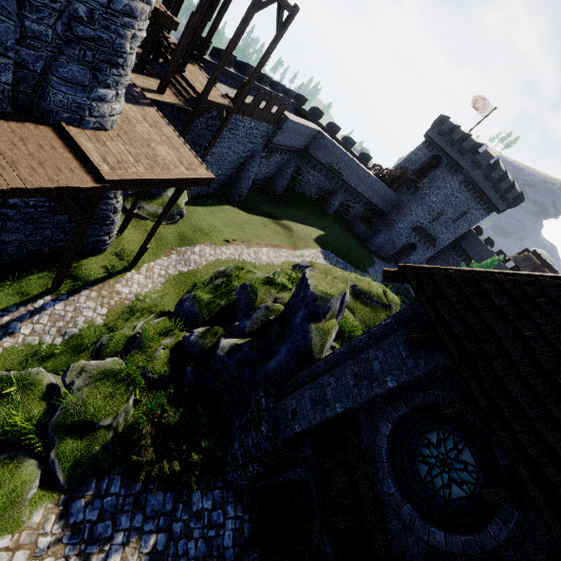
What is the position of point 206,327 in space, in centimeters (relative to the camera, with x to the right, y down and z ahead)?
(-254, 159, 1036)

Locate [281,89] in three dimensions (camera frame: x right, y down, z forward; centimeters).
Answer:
(10, -1890, 2994)

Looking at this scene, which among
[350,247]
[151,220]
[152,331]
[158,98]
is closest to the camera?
[152,331]

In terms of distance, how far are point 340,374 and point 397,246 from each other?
133 feet

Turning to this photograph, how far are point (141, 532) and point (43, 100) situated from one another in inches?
460

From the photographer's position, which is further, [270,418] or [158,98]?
[158,98]

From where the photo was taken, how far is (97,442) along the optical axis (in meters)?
7.64

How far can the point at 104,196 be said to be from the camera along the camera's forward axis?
11.9 metres

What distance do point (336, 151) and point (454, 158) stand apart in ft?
49.4

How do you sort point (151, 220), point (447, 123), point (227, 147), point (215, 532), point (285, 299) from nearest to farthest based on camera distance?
point (215, 532) < point (285, 299) < point (151, 220) < point (227, 147) < point (447, 123)

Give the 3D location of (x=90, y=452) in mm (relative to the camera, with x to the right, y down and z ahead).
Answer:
(-4737, 4286, 7494)

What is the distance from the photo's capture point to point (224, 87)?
895 inches

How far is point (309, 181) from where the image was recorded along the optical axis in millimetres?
38355

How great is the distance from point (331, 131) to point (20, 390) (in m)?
39.2

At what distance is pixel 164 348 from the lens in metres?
9.92

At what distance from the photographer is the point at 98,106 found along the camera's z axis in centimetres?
931

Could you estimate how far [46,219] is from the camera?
35.8 feet

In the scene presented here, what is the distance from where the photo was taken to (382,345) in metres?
6.95

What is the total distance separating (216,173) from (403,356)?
2415 centimetres

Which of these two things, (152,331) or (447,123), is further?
(447,123)

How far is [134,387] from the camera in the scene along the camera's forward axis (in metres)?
8.90

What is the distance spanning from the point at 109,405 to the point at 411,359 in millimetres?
7662

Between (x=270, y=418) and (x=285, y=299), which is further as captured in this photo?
(x=285, y=299)
